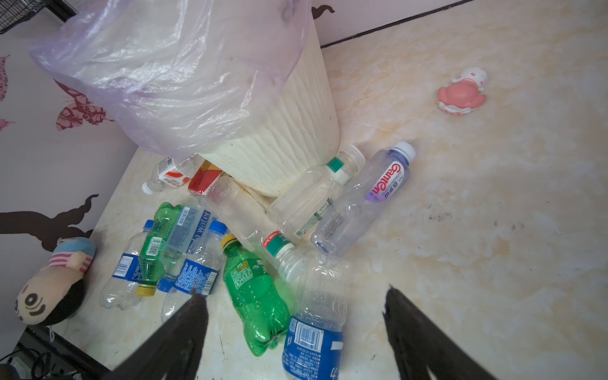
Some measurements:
**Question:** What's the left-right and up-down distance between where the gripper is pointing and the green bottle located at 260,306? (in millimeters) Use signs: + is left and up.
**Answer:** (48, -169)

**Question:** What's the left-right and up-down distance between where the gripper is pointing and the small pink toy located at 461,98? (in millimeters) Count left and up as positive.
**Answer:** (-236, 52)

**Question:** What's the forward offset of the small pink toy located at 461,98 from the fingertips along the tool axis? (in millimeters)
**Answer:** 267

**Question:** How much reach is still needed along the approach axis to get level with the green bottle located at 260,306? (in millimeters)
**Answer:** 117

